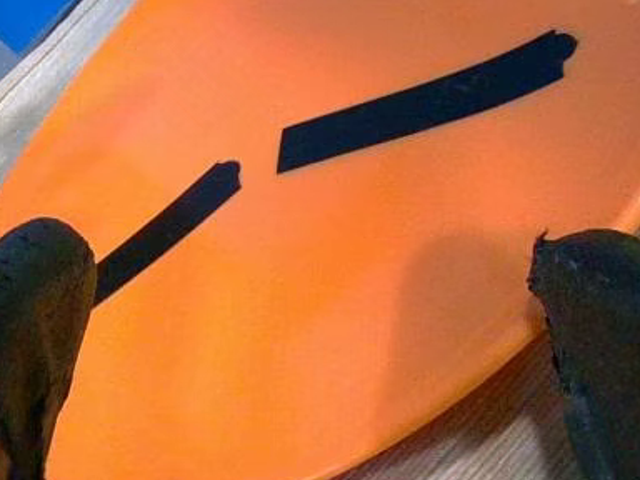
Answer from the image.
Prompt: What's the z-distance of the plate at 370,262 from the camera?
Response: ~0.143 metres

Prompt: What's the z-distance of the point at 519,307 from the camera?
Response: ~0.118 metres

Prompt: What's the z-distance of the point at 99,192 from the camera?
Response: ~0.233 metres

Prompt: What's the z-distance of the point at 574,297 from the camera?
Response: ~0.091 metres

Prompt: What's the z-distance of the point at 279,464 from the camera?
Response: ~0.127 metres

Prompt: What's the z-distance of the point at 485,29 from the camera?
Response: ~0.163 metres

